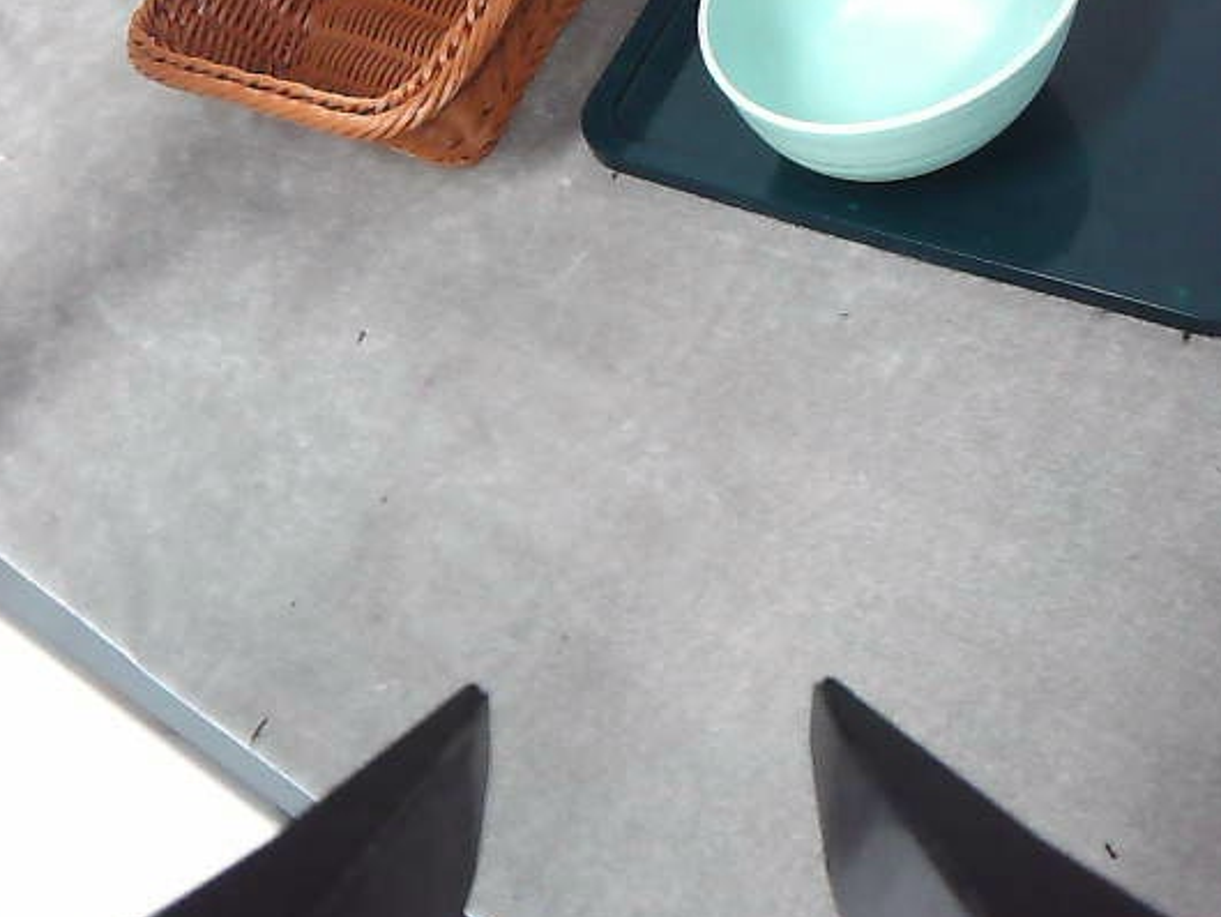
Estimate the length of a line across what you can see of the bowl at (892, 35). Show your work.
Physical size: about 11.0 cm
Edges: (701, 49), (1060, 49)
Size in pixels = 1060 - 701 = 359 px
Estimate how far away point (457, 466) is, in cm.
38.2
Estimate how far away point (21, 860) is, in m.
0.380
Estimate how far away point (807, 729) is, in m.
0.302
